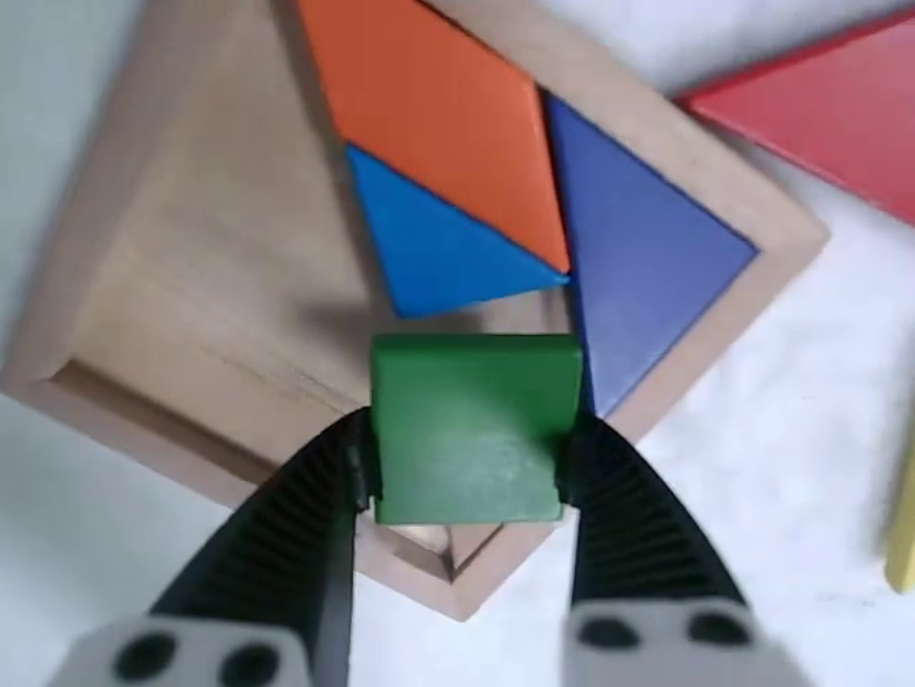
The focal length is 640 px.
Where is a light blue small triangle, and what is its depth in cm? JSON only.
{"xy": [436, 244], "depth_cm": 11.9}
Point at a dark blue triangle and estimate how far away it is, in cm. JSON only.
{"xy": [636, 274], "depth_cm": 12.2}
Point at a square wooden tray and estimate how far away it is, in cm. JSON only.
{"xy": [107, 337], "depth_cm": 13.9}
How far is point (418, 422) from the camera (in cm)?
11.6
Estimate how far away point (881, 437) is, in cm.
14.8
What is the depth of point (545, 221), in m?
0.117
